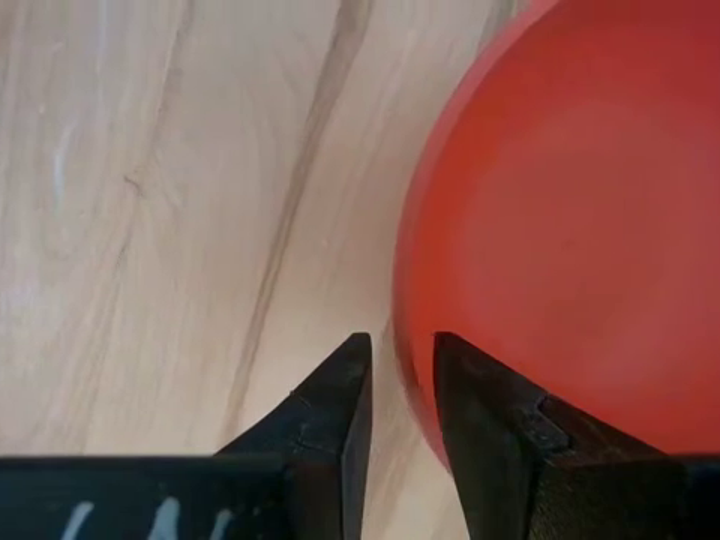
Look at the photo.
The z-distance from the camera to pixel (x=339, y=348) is 94 mm.
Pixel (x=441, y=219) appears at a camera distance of 143 mm.
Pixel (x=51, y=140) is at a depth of 156 mm.
